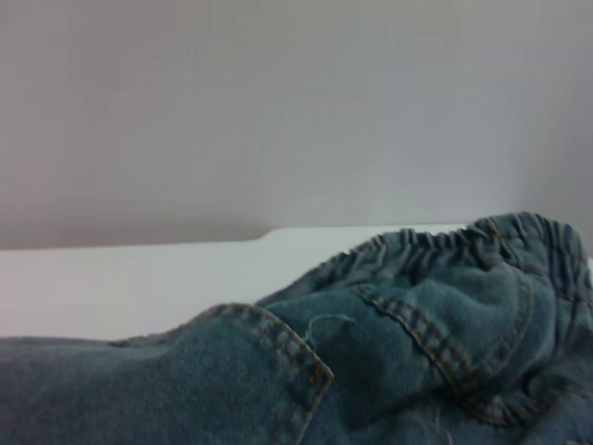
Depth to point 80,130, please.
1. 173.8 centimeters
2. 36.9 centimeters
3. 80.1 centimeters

2.

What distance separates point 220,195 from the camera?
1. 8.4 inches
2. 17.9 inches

2.

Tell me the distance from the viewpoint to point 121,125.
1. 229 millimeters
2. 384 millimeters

2.

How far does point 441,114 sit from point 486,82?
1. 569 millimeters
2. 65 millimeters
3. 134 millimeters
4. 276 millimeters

2.

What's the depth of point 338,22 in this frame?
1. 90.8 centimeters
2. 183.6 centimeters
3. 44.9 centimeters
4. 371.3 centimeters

3.

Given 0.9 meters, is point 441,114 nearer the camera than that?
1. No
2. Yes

2.

